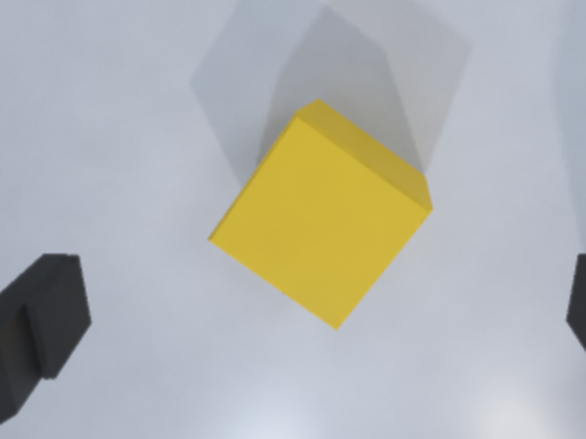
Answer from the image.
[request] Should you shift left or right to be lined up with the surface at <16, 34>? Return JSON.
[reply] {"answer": "left"}
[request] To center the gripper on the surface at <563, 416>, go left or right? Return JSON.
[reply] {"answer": "right"}
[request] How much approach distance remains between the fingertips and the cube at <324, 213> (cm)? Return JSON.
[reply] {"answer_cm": 4}
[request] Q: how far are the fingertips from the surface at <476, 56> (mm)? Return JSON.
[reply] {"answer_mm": 107}
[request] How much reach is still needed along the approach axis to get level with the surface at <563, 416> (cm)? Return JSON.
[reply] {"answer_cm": 6}
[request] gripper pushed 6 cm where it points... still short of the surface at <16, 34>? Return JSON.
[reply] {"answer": true}
